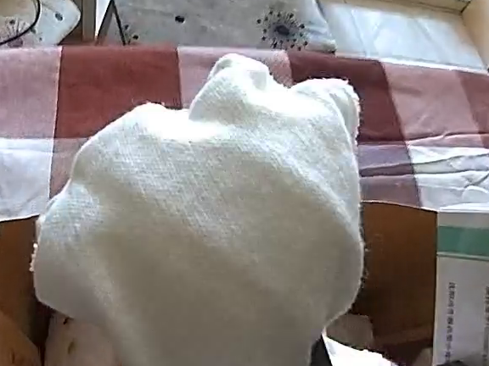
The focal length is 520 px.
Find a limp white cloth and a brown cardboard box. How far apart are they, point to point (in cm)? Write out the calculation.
Limp white cloth: pixel (210, 248), depth ≈ 9.1 cm
Brown cardboard box: pixel (6, 316), depth ≈ 20.1 cm
Offset in the image plane ≈ 9.8 cm
Depth offset = 20.1 - 9.1 = 11.0 cm
Total distance = sqrt(offset in the image plane^2 + depth offset^2) = sqrt(9.8^2 + 11.0^2) = 14.7 cm
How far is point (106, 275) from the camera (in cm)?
9.3
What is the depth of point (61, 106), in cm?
40.4
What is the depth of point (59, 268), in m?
0.095
